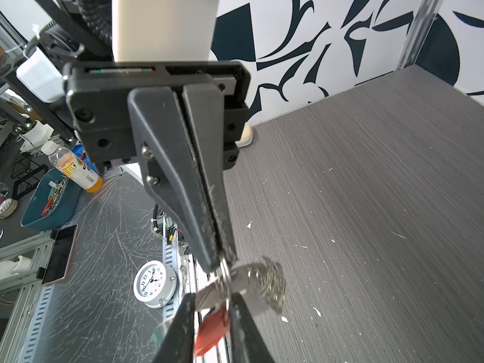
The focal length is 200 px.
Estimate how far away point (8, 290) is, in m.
0.603
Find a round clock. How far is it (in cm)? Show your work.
Pixel: (154, 284)
Endpoints: (137, 274), (173, 294)
Apparent span = sqrt((173 - 137)**2 + (294 - 274)**2) = 41 px
Actual span ~ 9.2 cm
Distance from the camera = focal length * actual span / apparent span = 200 * 9.2 / 41 = 44.9 cm
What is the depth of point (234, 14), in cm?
52.0
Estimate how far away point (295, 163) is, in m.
0.559
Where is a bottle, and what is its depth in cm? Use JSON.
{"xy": [64, 161], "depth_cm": 64.0}
